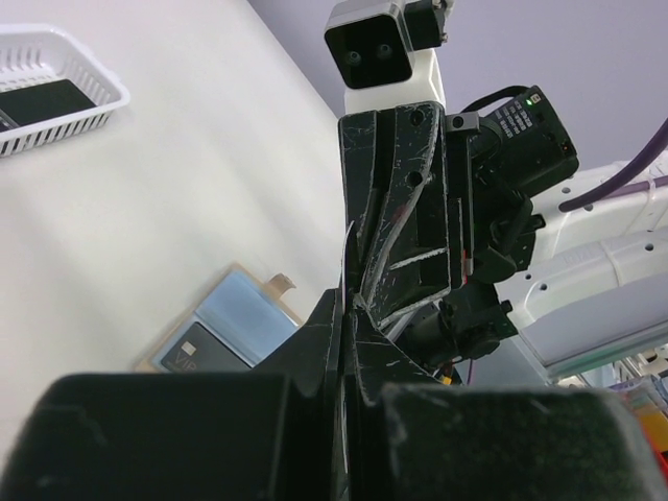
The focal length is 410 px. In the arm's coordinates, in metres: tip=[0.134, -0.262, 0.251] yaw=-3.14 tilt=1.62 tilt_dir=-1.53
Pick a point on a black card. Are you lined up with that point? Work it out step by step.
Black card: pixel (198, 352)
Spot straight below the gripper: (135, 458)
Error right in the image ≈ 0.020 m
Error up in the image ≈ 0.089 m
Image right, in the arm's axes = (cos(yaw), sin(yaw)) = (cos(-3.14), sin(-3.14)) = (-1.000, -0.002)
Image up, in the arm's axes = (-sin(yaw), cos(yaw)) = (0.002, -1.000)
Move = error right · image right + error up · image up = 0.020 · (-1.000, -0.002) + 0.089 · (0.002, -1.000) = (-0.020, -0.089) m
New position = tip + move = (0.134, -0.262) + (-0.020, -0.089) = (0.114, -0.351) m
Distance to move = √((-0.020)² + (-0.089)²) = 0.091 m
Lined up (within 0.02 m)? 0.091 ≥ 0.02, so no
